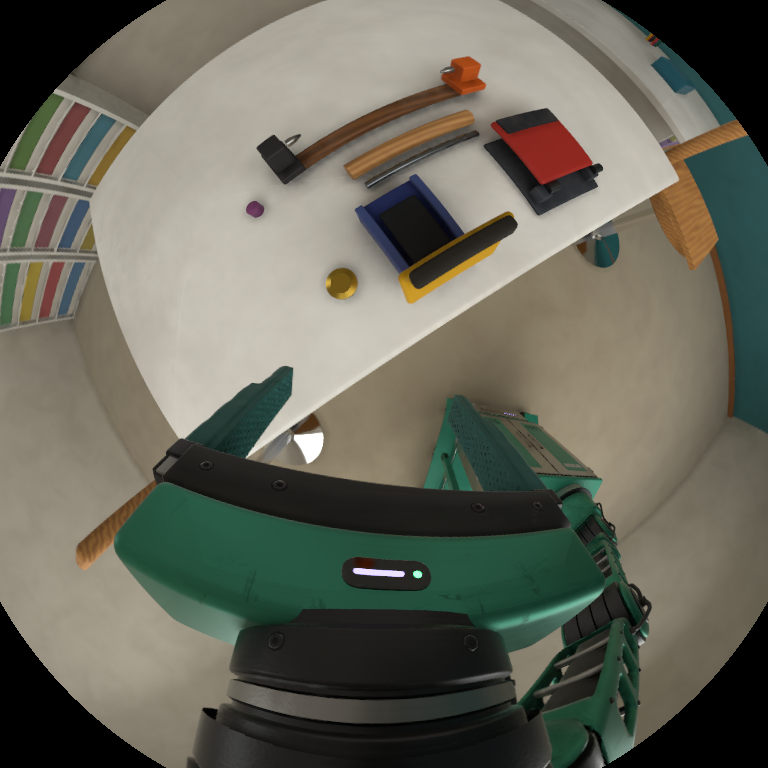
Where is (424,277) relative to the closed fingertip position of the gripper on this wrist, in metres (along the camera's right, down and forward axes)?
(0.049, -0.114, 0.040)

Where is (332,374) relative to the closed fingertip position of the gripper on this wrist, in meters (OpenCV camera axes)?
(-0.086, -0.026, 0.273)

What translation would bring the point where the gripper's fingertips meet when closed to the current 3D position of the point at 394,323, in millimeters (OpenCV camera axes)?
(27, -113, 244)

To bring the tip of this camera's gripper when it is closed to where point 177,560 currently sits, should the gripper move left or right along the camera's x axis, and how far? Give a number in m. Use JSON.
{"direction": "left", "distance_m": 0.033}

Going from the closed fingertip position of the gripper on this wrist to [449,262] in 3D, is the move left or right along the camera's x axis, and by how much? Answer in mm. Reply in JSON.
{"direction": "right", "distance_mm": 74}

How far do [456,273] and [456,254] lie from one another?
114 mm

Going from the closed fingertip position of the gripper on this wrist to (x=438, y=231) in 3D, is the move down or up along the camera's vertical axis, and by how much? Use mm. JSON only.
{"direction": "up", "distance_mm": 243}

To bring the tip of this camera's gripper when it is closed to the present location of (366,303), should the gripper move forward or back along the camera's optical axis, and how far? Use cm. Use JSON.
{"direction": "forward", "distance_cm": 23.8}

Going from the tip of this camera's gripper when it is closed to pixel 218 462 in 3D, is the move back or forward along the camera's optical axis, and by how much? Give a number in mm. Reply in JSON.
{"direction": "back", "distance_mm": 141}

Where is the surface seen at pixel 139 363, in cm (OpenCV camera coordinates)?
(-66.6, -5.6, 50.7)

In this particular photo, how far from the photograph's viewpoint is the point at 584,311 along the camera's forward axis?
1216mm

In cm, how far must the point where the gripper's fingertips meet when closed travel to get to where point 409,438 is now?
130.5

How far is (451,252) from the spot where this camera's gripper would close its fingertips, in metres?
0.164

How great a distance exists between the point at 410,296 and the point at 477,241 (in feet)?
0.385

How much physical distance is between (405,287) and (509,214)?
0.151m

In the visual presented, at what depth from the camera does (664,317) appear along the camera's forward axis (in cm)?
114.1

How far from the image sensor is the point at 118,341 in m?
1.450

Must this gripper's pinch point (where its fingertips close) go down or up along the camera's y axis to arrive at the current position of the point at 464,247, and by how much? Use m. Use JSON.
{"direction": "up", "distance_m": 0.147}

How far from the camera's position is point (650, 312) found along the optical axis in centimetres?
115.2

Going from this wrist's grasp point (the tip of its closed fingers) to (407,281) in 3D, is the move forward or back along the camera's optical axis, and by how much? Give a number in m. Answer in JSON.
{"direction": "forward", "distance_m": 0.055}
